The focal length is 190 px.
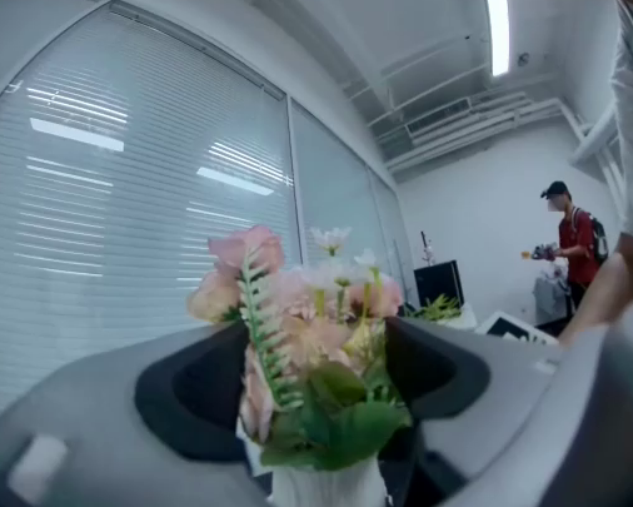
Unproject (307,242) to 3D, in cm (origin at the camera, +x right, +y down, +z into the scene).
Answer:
(-4.5, -5.4, 90.7)

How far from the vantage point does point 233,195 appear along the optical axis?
0.640 meters

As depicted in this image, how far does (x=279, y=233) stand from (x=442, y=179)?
2796mm

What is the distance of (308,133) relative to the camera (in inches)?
44.34

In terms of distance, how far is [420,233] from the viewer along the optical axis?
8.548 ft

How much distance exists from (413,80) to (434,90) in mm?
359

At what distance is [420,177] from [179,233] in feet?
10.305

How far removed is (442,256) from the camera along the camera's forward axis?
2.427m

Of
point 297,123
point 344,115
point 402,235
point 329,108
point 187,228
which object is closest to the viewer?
point 187,228

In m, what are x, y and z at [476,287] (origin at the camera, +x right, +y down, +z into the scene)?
(2.142, 0.507, 2.126)

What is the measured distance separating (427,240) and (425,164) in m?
1.206

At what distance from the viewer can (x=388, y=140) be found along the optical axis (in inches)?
103.40

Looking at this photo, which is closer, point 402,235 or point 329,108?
point 329,108

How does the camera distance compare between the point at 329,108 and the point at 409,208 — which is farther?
the point at 409,208

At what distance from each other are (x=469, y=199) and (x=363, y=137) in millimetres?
1746

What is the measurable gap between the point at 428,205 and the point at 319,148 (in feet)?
6.993

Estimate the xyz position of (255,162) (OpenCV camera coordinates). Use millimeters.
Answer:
(-269, -401, 744)

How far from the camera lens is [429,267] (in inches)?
63.60

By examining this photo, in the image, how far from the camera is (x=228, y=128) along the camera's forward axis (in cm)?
65.6

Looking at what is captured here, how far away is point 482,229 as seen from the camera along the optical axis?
209.2 centimetres

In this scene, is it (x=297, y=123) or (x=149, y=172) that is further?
(x=297, y=123)

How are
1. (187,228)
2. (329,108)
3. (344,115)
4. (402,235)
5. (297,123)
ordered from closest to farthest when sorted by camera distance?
(187,228) → (297,123) → (329,108) → (344,115) → (402,235)

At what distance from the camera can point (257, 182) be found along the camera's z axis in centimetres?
73.5
